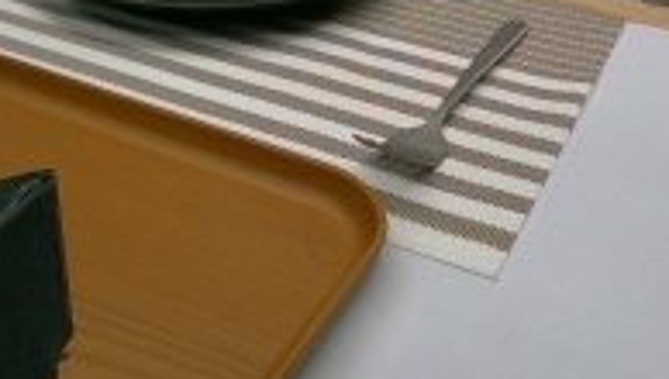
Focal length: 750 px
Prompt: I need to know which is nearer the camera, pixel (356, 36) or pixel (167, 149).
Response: pixel (167, 149)

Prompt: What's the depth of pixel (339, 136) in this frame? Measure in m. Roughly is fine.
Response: 0.30

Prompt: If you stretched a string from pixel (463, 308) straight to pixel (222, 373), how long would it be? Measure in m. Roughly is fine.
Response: 0.08

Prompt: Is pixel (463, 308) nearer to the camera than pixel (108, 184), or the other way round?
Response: pixel (463, 308)

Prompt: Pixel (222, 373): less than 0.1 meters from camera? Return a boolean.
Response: False

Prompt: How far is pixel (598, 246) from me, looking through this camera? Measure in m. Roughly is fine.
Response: 0.26

